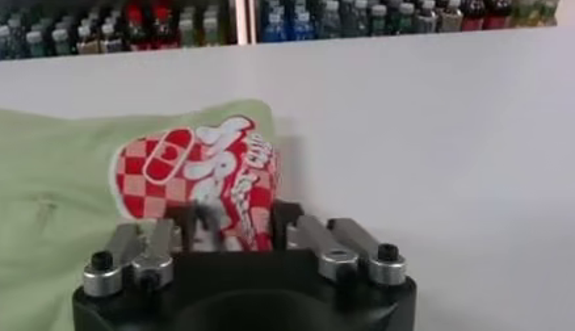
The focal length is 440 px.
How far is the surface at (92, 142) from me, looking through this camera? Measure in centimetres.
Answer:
The camera is 27.7 cm from the surface at (92, 142).
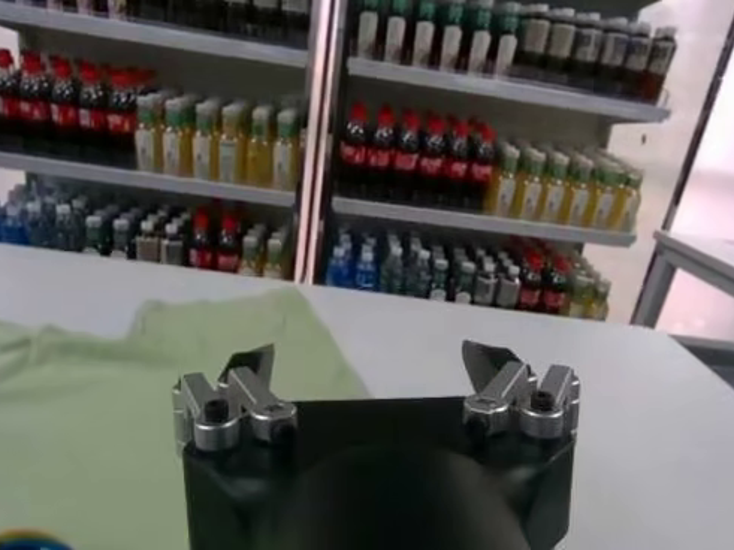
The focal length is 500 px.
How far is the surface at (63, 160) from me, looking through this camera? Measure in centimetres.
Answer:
The camera is 131.9 cm from the surface at (63, 160).
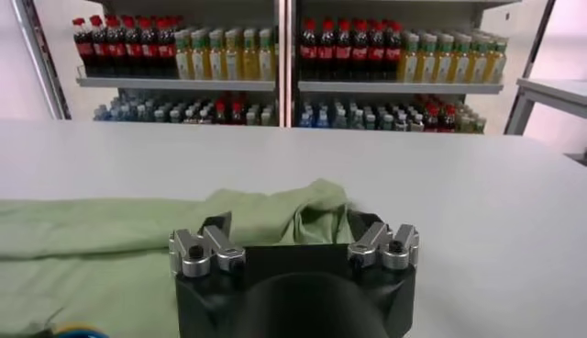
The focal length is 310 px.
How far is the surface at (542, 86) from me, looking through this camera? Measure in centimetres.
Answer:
The camera is 103.7 cm from the surface at (542, 86).
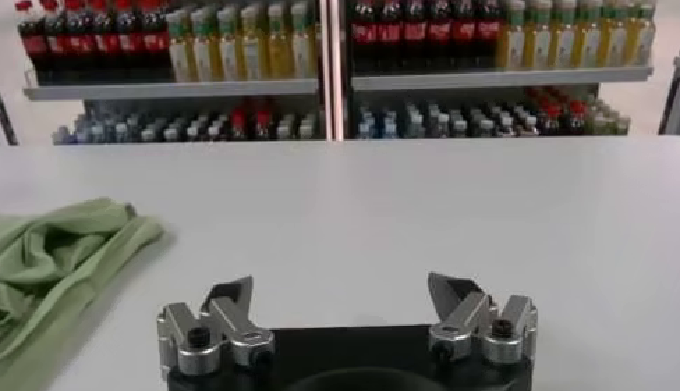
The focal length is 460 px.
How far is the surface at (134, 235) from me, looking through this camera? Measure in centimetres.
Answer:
The camera is 38.9 cm from the surface at (134, 235).
